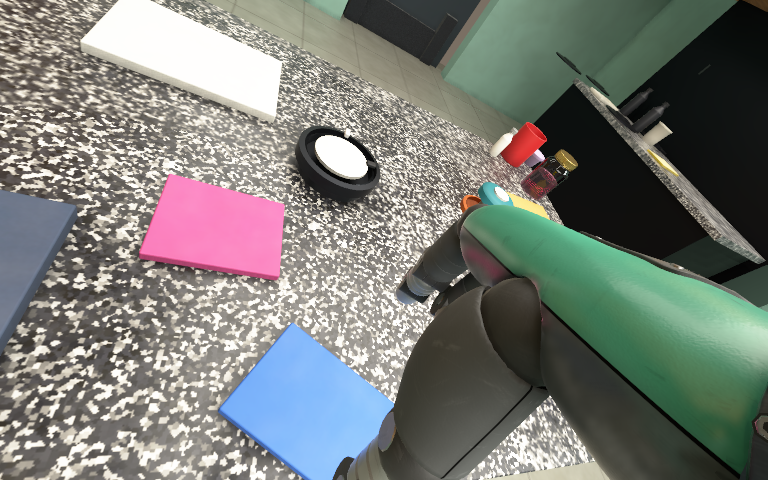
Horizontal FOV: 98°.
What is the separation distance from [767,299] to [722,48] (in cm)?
169.9

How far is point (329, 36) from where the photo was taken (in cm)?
291.1

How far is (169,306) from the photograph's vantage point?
307 millimetres

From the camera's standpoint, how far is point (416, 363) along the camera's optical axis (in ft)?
0.344

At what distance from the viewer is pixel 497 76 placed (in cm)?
391.0

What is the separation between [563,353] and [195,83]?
56.2 cm

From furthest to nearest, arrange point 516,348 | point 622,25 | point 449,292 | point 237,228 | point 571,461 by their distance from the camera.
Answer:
point 622,25, point 571,461, point 237,228, point 449,292, point 516,348

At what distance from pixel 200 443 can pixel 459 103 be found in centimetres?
389.9

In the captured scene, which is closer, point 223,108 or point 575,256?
point 575,256

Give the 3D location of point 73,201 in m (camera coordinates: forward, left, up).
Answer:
(0.317, 0.293, 0.036)

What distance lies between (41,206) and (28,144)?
3.71 inches

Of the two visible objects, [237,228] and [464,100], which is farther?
[464,100]

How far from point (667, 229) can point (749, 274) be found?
650mm

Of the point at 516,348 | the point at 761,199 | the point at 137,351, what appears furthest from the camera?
the point at 761,199

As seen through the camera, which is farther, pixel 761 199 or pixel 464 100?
pixel 464 100

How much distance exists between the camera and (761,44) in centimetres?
202.5

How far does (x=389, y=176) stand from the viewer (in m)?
0.620

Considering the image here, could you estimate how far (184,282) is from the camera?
0.326 meters

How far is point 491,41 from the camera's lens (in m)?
3.587

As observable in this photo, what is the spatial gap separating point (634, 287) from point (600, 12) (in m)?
4.705

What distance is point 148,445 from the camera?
0.808ft

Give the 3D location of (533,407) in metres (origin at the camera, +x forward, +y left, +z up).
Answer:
(0.092, -0.041, -0.046)

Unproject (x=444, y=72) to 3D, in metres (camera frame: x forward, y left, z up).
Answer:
(3.878, -0.698, 1.933)
